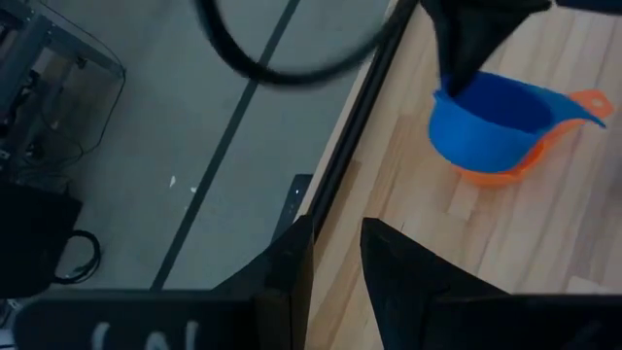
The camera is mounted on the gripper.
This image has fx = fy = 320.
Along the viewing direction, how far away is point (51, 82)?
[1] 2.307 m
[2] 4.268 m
1
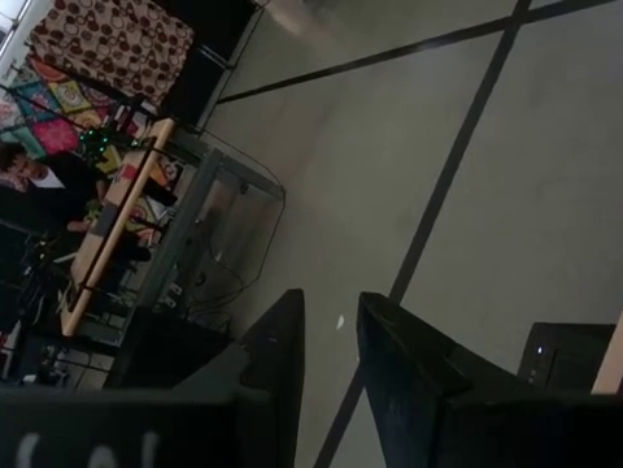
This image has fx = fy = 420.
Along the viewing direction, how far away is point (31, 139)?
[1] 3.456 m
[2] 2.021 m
1
